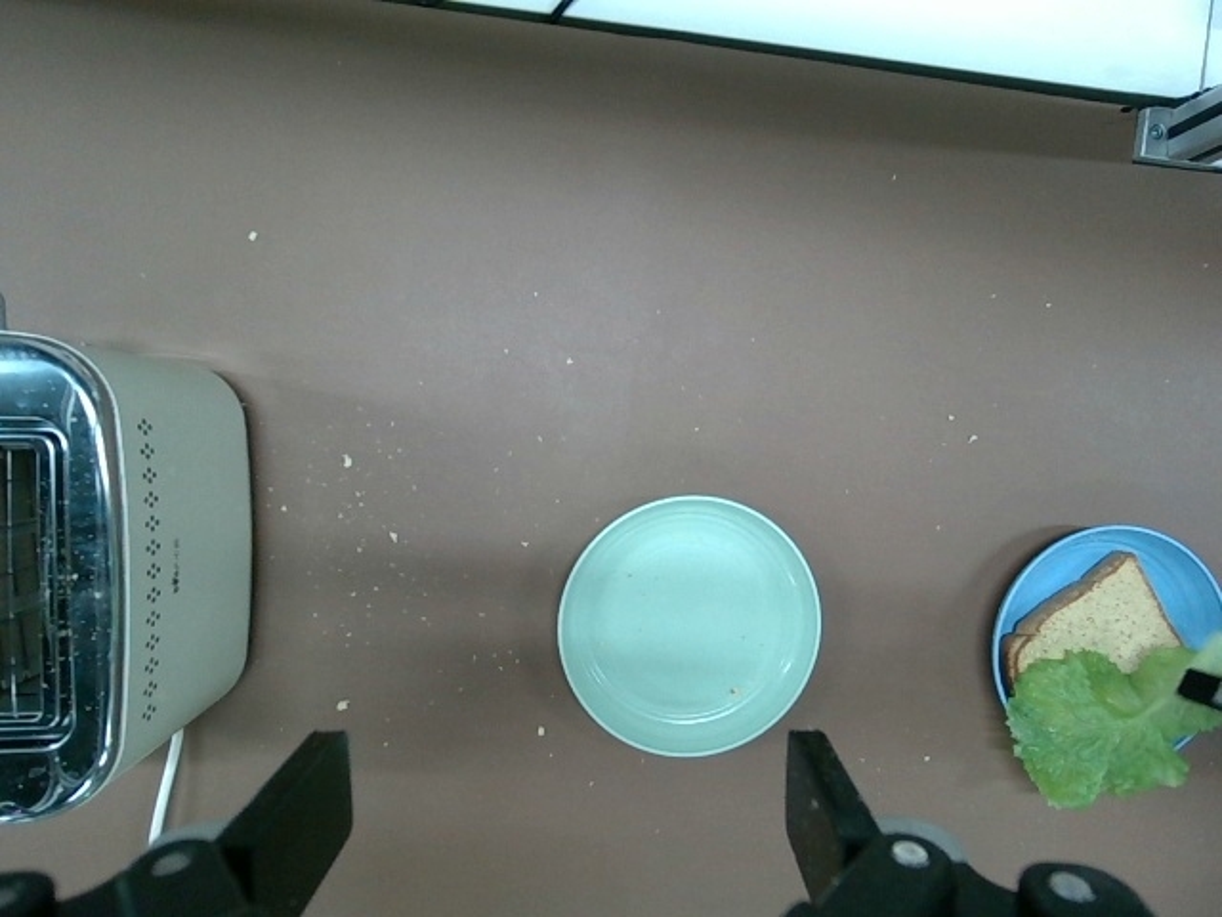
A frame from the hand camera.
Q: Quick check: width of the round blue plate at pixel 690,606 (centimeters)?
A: Somewhere near 19.9 cm.
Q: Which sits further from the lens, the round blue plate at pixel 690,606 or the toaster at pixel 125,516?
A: That would be the round blue plate.
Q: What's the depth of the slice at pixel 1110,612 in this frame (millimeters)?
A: Around 576 mm.
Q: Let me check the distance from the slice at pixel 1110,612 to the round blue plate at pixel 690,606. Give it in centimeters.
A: Looks like 33.2 cm.
